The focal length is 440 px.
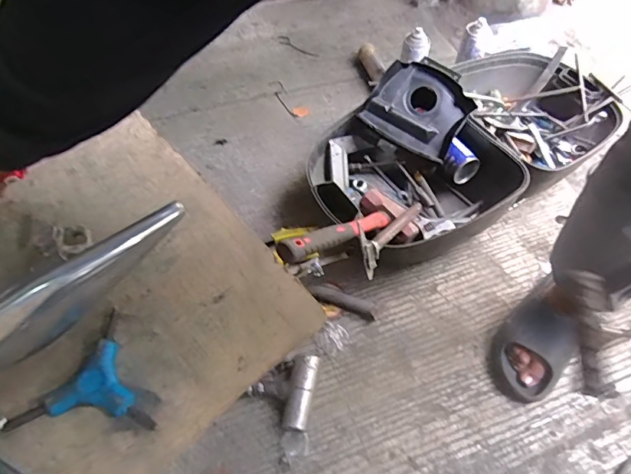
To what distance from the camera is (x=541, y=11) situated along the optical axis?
1.389m

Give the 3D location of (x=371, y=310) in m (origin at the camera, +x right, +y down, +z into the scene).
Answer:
(0.104, 0.136, 0.818)

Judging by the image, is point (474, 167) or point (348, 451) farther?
point (474, 167)

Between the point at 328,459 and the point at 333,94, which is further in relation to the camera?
the point at 333,94

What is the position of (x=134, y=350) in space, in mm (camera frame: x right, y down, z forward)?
(-141, 88, 353)

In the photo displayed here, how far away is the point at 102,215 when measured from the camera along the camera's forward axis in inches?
16.67

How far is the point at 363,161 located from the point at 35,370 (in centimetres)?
78.4

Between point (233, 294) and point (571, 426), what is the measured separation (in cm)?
67.3

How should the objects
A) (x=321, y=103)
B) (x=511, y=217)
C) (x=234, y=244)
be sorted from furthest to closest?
(x=321, y=103) → (x=511, y=217) → (x=234, y=244)

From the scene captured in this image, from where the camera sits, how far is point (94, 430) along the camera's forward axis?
0.319m

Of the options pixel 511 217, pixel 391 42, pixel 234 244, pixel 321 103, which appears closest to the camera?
pixel 234 244

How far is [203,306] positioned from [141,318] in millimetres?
49

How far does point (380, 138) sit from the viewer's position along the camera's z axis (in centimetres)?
92.2

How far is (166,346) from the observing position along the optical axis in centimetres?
35.3

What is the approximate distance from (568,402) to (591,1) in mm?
1460

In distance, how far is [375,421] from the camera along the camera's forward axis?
2.414 ft

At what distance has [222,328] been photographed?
0.360 m

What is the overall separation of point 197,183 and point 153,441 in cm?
23.6

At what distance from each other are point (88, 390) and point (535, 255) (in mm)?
863

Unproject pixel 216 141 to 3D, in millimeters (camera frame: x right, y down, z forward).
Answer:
(-237, -229, 1075)

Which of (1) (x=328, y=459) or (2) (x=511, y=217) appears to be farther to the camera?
(2) (x=511, y=217)

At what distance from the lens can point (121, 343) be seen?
1.164 feet

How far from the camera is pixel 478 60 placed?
1056 mm
